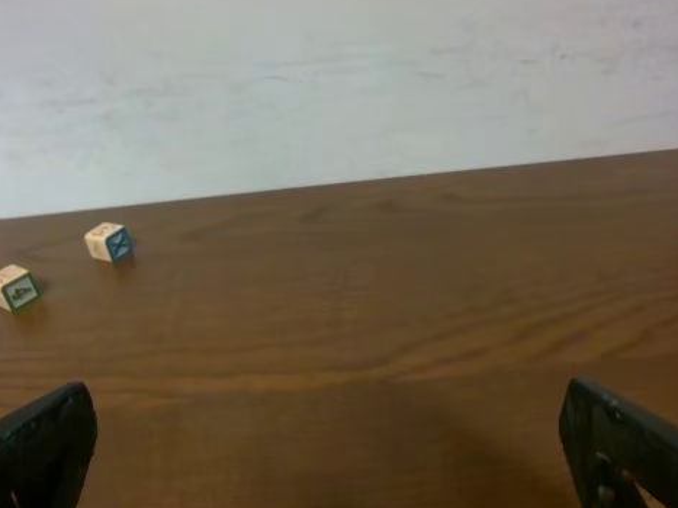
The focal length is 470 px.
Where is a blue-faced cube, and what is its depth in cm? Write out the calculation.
Position in the image: (108, 238)
Endpoints: (89, 250), (128, 235)
Apparent size = sqrt((128 - 89)**2 + (250 - 235)**2) = 42 px
Physical size ~ 4.2 cm
Depth = focal length * physical size / apparent size = 470 * 4.2 / 42 = 47.0 cm
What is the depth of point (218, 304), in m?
0.415
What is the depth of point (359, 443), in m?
0.281
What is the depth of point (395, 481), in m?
0.258
